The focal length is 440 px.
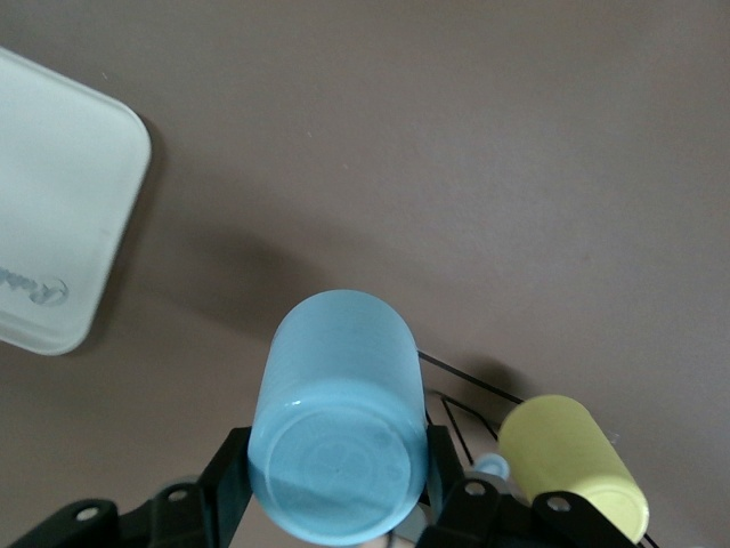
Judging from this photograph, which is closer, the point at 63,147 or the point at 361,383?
the point at 361,383

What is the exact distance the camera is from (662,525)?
1.467ft

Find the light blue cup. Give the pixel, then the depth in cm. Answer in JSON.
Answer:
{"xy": [339, 426], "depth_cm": 12.6}

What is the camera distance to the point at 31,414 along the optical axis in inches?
15.51

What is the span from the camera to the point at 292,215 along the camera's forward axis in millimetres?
373

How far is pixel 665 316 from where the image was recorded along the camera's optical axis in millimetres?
406

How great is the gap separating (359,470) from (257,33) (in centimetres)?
34.0

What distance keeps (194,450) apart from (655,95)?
51.2 centimetres

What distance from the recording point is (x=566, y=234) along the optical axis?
1.270 feet

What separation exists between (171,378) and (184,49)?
276 mm

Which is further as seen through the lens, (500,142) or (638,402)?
(638,402)

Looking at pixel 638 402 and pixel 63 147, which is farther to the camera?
pixel 638 402

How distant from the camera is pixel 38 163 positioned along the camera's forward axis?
35.3cm

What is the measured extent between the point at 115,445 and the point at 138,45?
0.35 m

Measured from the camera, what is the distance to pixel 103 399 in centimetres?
39.5

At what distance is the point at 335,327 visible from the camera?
0.545ft

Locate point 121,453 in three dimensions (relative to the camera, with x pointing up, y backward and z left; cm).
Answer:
(-16.1, -40.5, 22.8)

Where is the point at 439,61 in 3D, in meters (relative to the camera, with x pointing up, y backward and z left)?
(0.176, -0.355, -0.057)
